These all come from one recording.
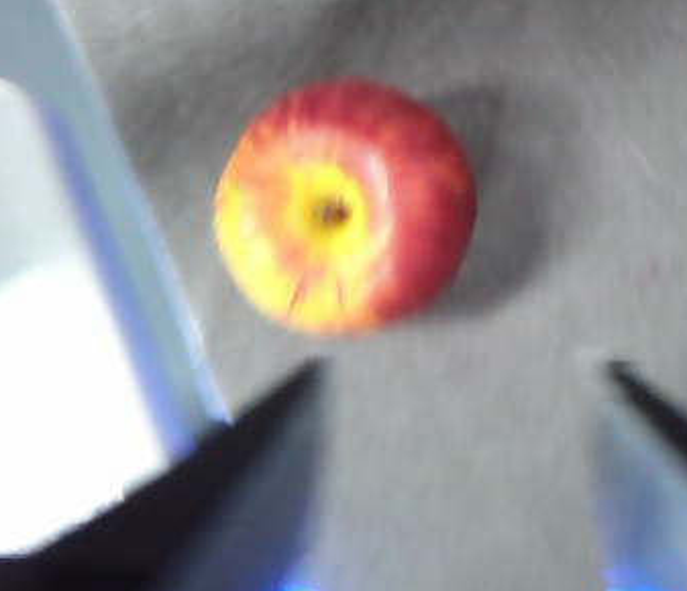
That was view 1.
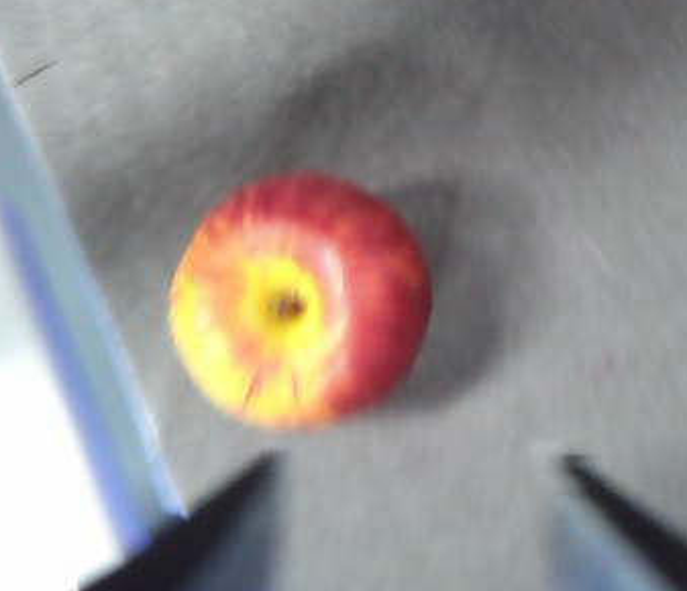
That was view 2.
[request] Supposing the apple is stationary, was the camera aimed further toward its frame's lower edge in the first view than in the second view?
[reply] yes
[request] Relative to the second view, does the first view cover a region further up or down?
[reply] down
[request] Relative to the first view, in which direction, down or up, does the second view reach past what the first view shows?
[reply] up
